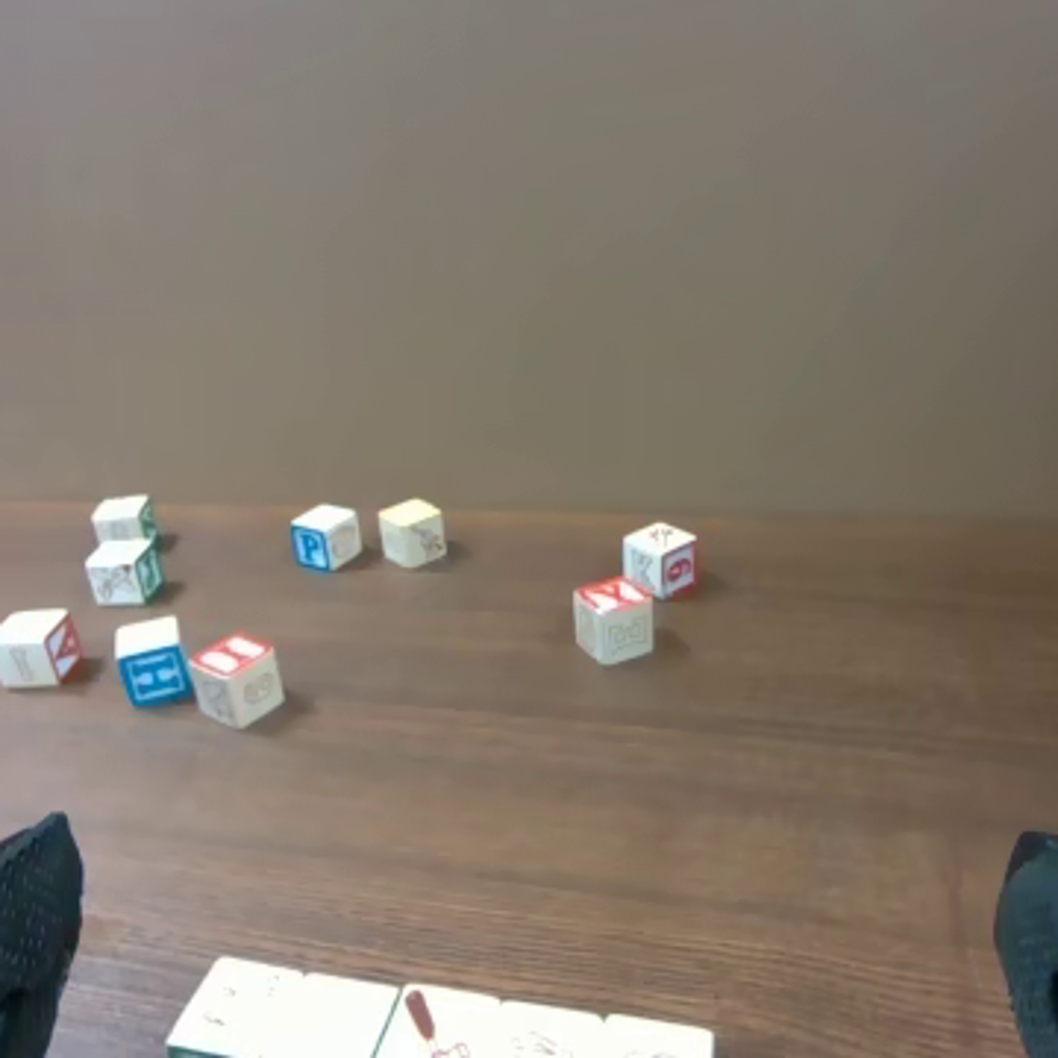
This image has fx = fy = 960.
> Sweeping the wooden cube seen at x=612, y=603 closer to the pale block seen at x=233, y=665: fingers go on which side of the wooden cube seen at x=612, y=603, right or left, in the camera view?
right
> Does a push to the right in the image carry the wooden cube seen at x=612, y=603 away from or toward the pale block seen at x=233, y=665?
away from
